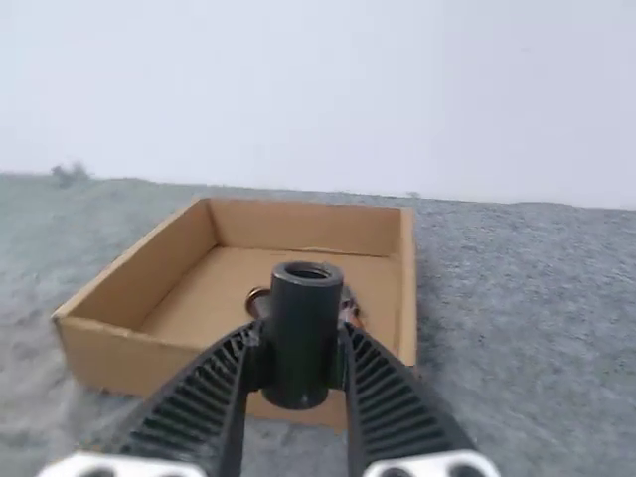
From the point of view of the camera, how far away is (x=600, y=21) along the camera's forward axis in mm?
431

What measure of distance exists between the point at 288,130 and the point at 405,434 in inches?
19.66

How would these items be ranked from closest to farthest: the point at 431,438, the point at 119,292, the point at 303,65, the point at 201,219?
1. the point at 431,438
2. the point at 119,292
3. the point at 201,219
4. the point at 303,65

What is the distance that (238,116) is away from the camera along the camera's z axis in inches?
21.58

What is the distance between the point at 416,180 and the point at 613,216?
217 millimetres

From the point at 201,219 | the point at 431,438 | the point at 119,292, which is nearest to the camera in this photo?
the point at 431,438

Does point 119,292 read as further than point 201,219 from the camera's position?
No

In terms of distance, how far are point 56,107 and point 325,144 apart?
0.354 metres

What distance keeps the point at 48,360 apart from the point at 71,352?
1.88 inches

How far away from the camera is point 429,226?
0.479 meters

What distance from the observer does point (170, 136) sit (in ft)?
1.889

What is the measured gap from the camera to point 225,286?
1.197 ft

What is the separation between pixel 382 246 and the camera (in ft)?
1.313

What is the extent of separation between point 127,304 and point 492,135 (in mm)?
415

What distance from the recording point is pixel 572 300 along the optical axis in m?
0.368

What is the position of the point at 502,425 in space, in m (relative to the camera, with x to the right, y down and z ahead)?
(0.101, 0.107, 0.258)

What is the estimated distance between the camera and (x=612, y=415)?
0.268m

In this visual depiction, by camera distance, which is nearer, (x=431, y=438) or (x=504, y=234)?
(x=431, y=438)

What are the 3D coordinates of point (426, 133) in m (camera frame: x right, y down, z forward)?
(0.116, -0.123, 0.521)

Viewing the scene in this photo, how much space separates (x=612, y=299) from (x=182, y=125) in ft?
1.639

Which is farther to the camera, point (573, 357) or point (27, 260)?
point (27, 260)

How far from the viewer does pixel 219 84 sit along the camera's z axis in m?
0.531

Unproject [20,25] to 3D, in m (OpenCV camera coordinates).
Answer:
(-0.366, -0.255, 0.529)
